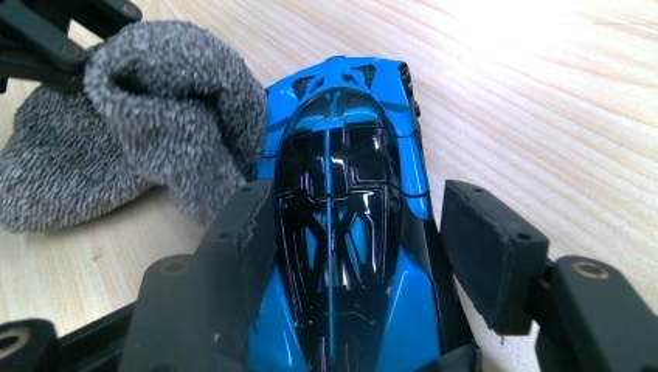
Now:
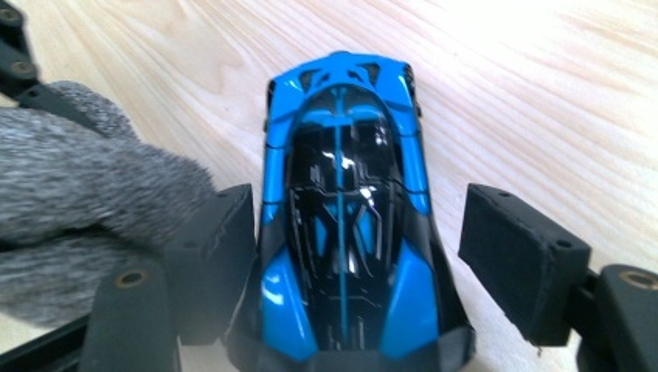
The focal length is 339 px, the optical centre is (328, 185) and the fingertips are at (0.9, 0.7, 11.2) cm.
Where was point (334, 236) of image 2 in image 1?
[324, 246]
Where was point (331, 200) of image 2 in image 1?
[321, 208]
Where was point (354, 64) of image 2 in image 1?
[350, 67]
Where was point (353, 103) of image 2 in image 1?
[347, 106]
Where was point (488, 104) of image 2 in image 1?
[495, 107]
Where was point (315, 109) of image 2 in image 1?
[309, 115]
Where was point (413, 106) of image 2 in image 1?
[411, 105]
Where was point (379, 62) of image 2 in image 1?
[375, 64]
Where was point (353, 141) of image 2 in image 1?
[344, 144]
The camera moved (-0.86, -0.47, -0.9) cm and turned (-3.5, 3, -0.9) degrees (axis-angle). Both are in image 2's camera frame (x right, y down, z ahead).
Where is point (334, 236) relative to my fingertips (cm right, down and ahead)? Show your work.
Same point in image 1: (324, 246)
Lens distortion: small
Without the rotation = (324, 246) rotated by (3.5, -3, 0.9) degrees = (306, 225)
Disparity in x = 306 - 334 = -28 px
Pixels from centre = 306 - 328 = -22 px
Depth = (focal length * move right - pixels from centre * move ahead) / disparity = (339 * (-0.86) - (-22) * (-0.9)) / (-28) = (-291.54 - 19.8) / (-28) = -311.34 / (-28) = 11.1 cm
Right of the camera = (x - centre x) * depth / focal length = (334 - 328) * 11.1 / 339 = 0.2 cm
Down from the camera = (y - centre y) * depth / focal length = (236 - 185) * 11.1 / 339 = 1.7 cm
Offset = (right, down, depth) - fingertips = (0.2, 1.7, 11.1) - (0.9, 0.7, 11.2) = (-0.7, 1.0, -0.1) cm
Between the fingers? yes
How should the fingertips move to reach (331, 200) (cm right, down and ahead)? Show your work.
Same point in image 1: (321, 208)
Lens distortion: small
Without the rotation = (321, 208) rotated by (3.5, -3, 0.9) degrees = (303, 187)
Disparity in x = 303 - 331 = -28 px
Pixels from centre = 303 - 328 = -25 px
Depth = (focal length * move right - pixels from centre * move ahead) / disparity = (339 * (-0.86) - (-25) * (-0.9)) / (-28) = (-291.54 - 22.5) / (-28) = -314.04 / (-28) = 11.2 cm
Right of the camera = (x - centre x) * depth / focal length = (331 - 328) * 11.2 / 339 = 0.1 cm
Down from the camera = (y - centre y) * depth / focal length = (200 - 185) * 11.2 / 339 = 0.5 cm
Offset = (right, down, depth) - fingertips = (0.1, 0.5, 11.2) - (0.9, 0.7, 11.2) = (-0.8, -0.2, 0.0) cm
Between the fingers? yes
